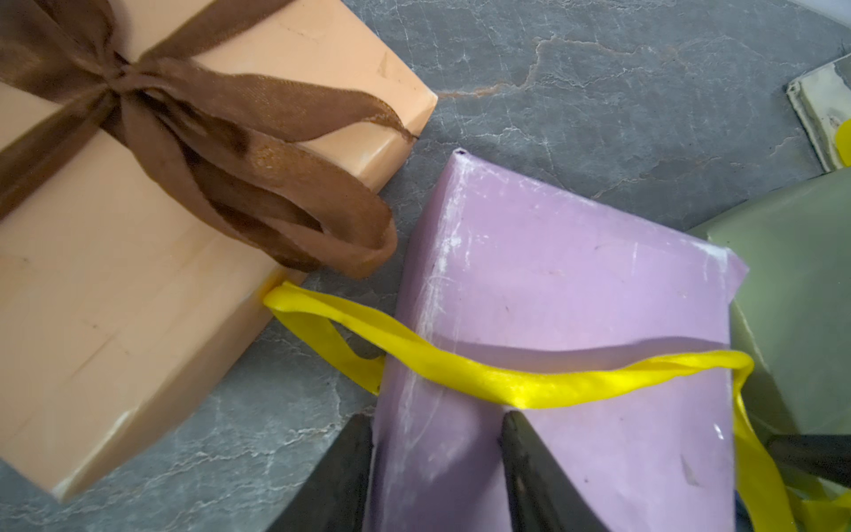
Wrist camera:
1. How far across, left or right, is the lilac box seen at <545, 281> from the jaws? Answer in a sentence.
The left-right offset of the lilac box seen at <545, 281> with respect to the end effector is 4.0 cm right.
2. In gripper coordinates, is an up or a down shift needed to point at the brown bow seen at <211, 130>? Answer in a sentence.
To aim directly at the brown bow seen at <211, 130>, the end effector must shift, in its own frame, up.
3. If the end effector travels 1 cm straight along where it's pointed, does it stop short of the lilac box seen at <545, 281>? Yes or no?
yes
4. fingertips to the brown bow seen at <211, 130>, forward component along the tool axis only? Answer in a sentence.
The axial distance from the jaws to the brown bow seen at <211, 130> is 4.2 cm.
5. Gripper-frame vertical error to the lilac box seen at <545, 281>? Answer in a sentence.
The up/down move of the end effector in its own frame that lines it up with the lilac box seen at <545, 281> is 3.6 cm up.
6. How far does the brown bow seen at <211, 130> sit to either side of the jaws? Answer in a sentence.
With respect to the gripper tips, the lateral displacement of the brown bow seen at <211, 130> is 7.0 cm left.
